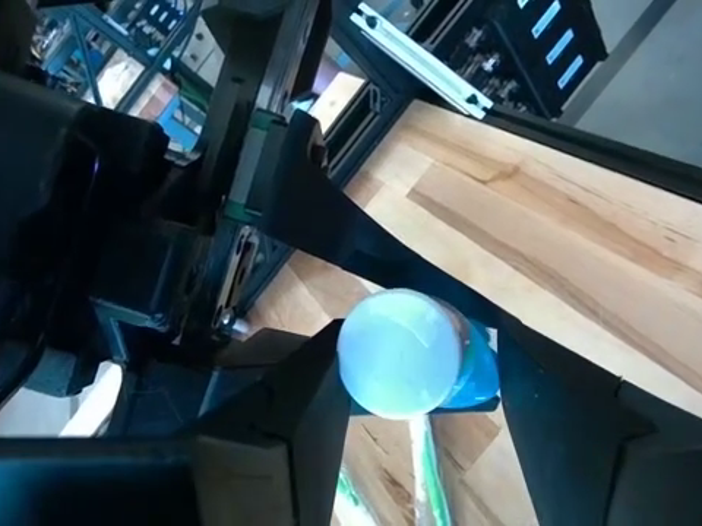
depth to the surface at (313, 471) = 0.07 m.
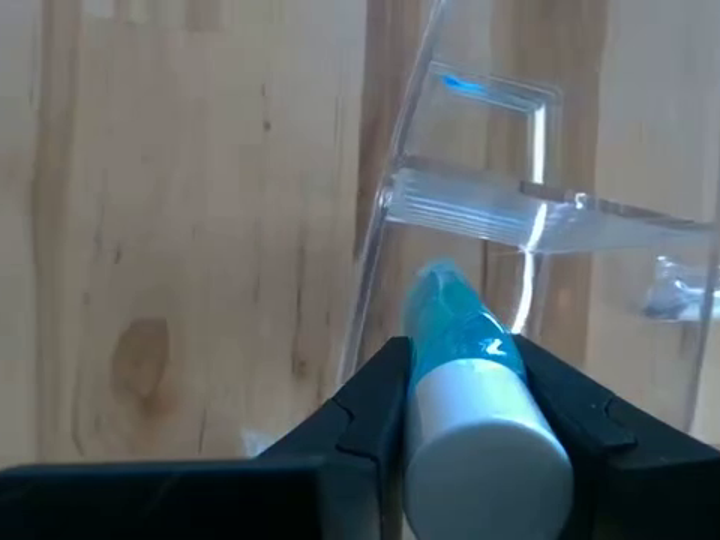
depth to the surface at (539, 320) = 0.16 m.
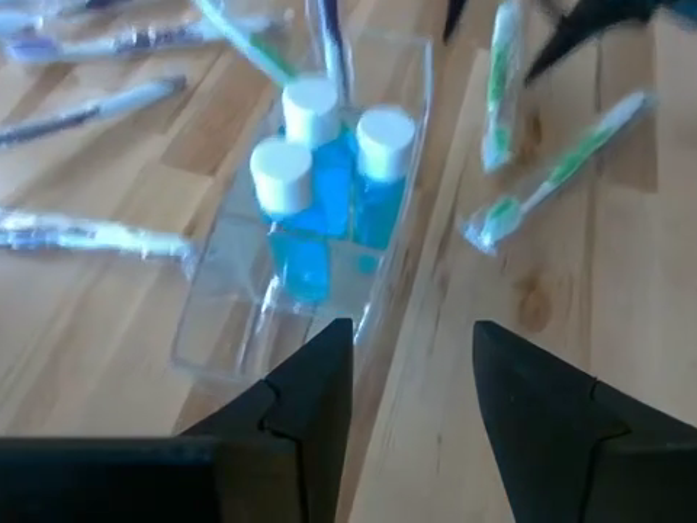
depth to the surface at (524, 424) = 0.08 m.
